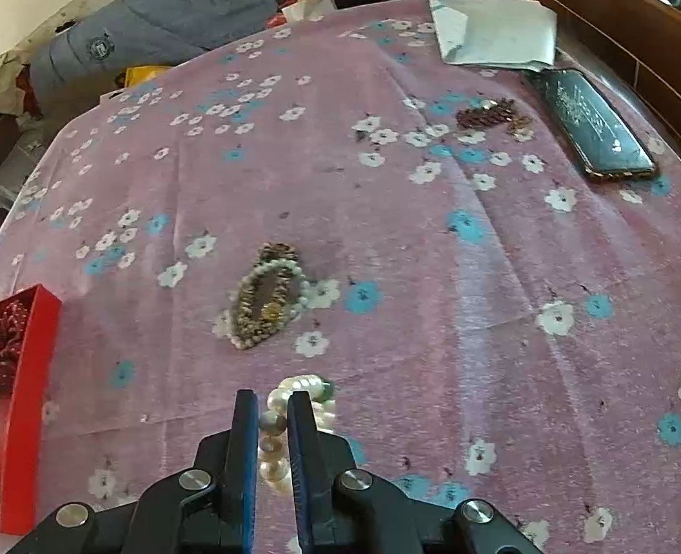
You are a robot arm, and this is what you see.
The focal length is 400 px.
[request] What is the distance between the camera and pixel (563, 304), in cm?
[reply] 21.6 centimetres.
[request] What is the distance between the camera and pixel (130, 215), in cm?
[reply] 36.7 centimetres.
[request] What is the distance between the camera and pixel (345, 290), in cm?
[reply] 25.7 centimetres.
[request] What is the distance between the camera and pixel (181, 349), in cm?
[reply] 26.0 centimetres.
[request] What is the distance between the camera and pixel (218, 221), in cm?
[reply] 32.5 centimetres.
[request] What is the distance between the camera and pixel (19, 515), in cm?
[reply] 18.4 centimetres.
